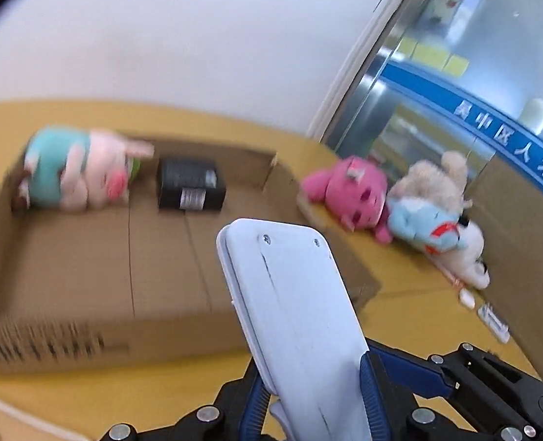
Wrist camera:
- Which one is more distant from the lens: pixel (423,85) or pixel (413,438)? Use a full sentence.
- Checking pixel (423,85) against pixel (413,438), the farther from the camera turns out to be pixel (423,85).
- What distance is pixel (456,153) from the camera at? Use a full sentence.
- The camera's distance to pixel (456,153) comes out to 26.3in.
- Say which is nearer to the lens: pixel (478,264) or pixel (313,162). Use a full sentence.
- Of pixel (313,162) and pixel (478,264), the one nearer the lens is pixel (478,264).
